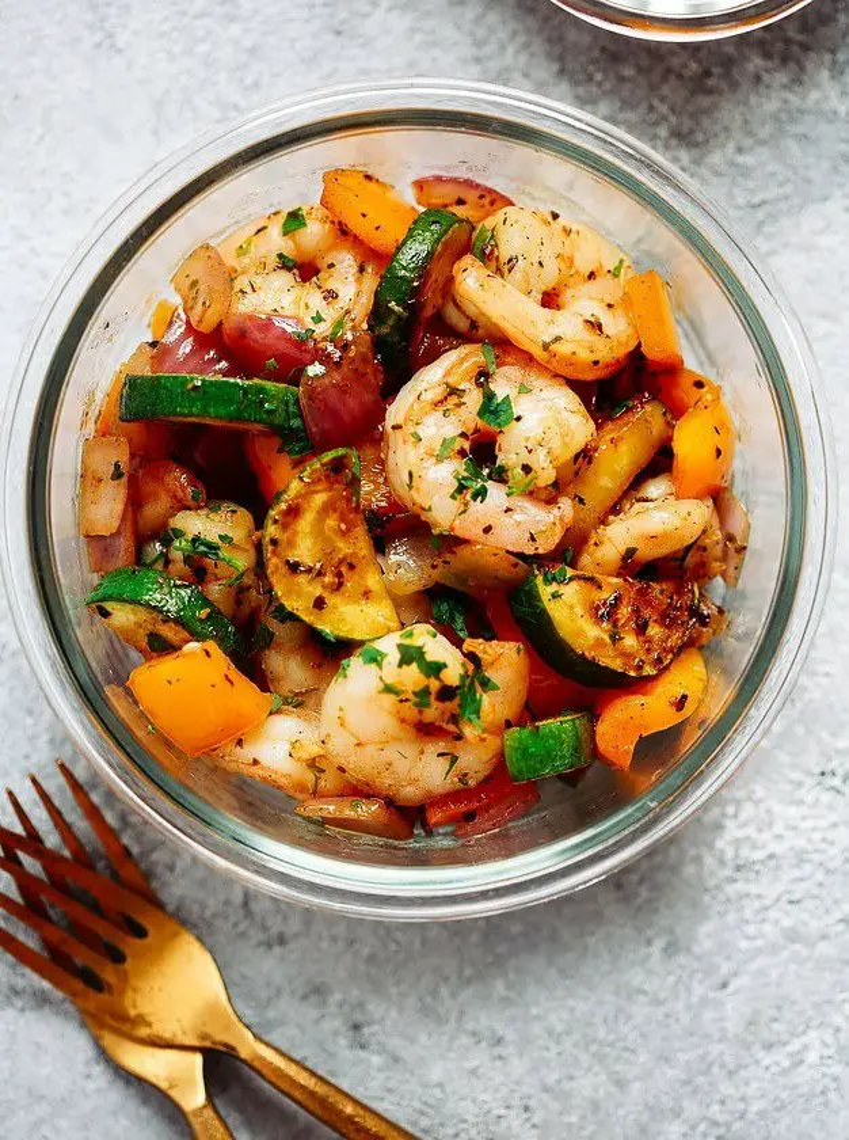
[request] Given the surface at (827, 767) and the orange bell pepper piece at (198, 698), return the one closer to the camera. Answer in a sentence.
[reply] The orange bell pepper piece at (198, 698) is closest.
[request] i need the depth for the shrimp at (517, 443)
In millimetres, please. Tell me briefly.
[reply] Maybe 355 millimeters.
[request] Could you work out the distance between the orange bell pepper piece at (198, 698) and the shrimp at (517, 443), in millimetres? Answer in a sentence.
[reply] They're about 77 millimeters apart.
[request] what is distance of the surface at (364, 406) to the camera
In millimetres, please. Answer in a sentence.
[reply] I'd estimate 370 millimeters.
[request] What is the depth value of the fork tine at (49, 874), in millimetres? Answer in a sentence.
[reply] The camera is 433 millimeters from the fork tine at (49, 874).
